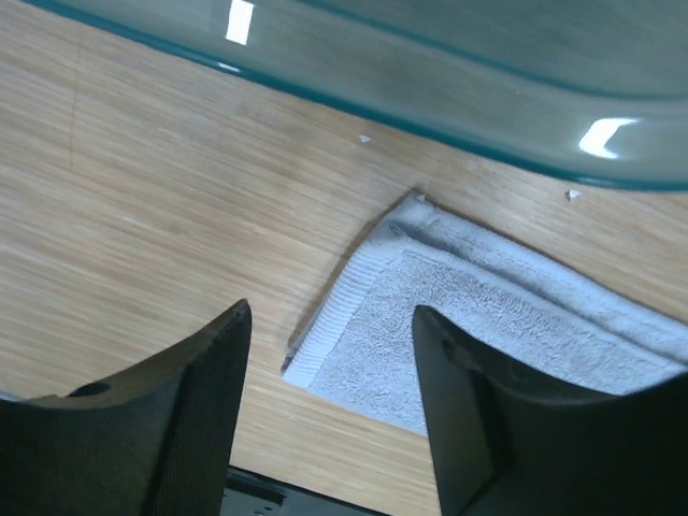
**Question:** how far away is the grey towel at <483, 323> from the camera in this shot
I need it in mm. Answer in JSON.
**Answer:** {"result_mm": 204}

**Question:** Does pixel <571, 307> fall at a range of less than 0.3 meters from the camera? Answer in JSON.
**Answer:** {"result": true}

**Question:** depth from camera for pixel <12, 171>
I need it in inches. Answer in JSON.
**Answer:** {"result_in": 7.4}

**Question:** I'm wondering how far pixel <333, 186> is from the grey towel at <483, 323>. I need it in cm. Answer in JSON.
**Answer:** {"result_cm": 9.9}

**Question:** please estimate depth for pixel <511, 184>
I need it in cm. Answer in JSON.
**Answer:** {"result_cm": 15.9}

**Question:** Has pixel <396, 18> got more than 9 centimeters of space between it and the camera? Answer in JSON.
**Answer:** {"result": true}

